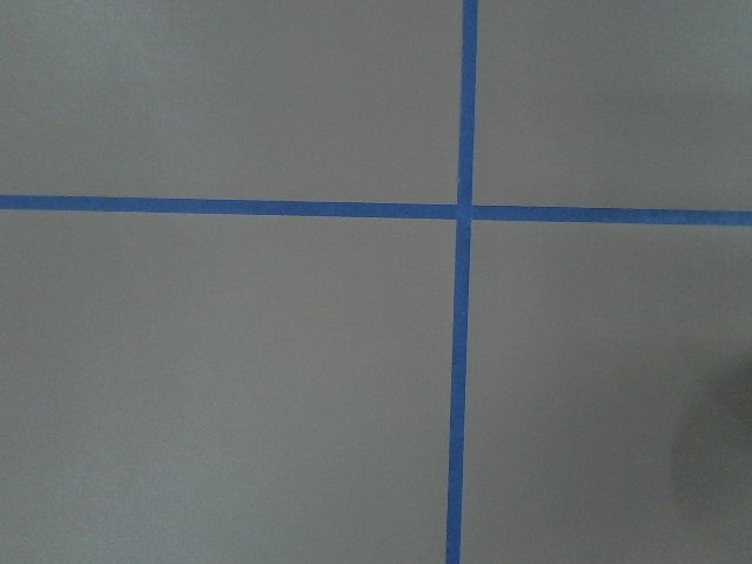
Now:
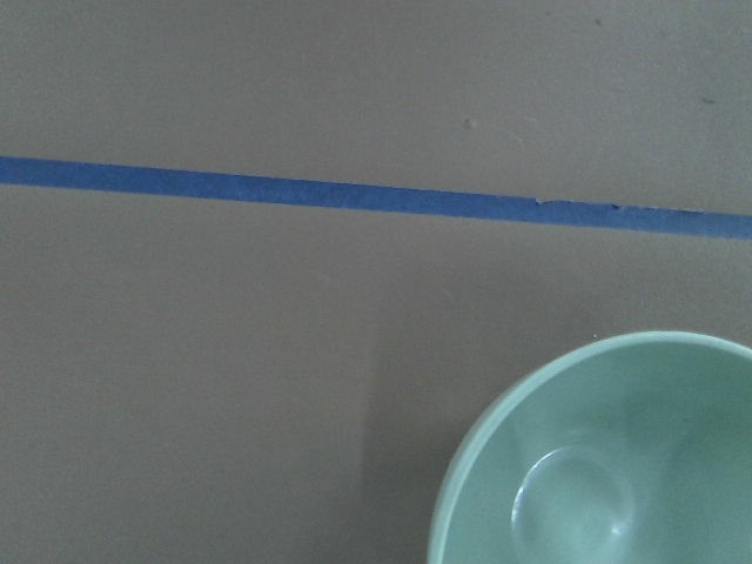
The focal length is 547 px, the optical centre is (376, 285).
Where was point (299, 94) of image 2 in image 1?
[676, 158]
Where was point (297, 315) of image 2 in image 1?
[678, 287]
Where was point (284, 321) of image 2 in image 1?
[671, 290]
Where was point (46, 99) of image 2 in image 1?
[534, 171]
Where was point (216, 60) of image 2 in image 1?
[628, 141]
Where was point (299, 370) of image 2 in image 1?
[680, 317]
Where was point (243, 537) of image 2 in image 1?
[652, 403]
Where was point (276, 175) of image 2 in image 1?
[665, 208]
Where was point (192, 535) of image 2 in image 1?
[626, 401]
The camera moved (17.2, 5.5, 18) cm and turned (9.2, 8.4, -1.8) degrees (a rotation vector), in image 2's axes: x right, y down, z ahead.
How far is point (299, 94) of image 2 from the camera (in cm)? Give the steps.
Same point in image 1: (676, 158)
Lens distortion: small
Corrected for the turn = (676, 158) rotated by (-9.2, -8.4, 1.8) degrees = (576, 261)
Shift in x = 576 - 299 = 277 px
Pixels from centre = 576 - 376 = 200 px
Depth = (focal length * move right - pixels from centre * move ahead) / shift = (547 * 17.2 - 200 * 18) / 277 = (9408.4 - 3600) / 277 = 5808.4 / 277 = 21.0 cm
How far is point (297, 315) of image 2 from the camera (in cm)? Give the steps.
Same point in image 1: (678, 287)
Lens distortion: small
Corrected for the turn = (678, 287) rotated by (-9.2, -8.4, 1.8) degrees = (582, 381)
Shift in x = 582 - 297 = 285 px
Pixels from centre = 582 - 376 = 206 px
Depth = (focal length * move right - pixels from centre * move ahead) / shift = (547 * 17.2 - 206 * 18) / 285 = (9408.4 - 3708) / 285 = 5700.4 / 285 = 20.0 cm
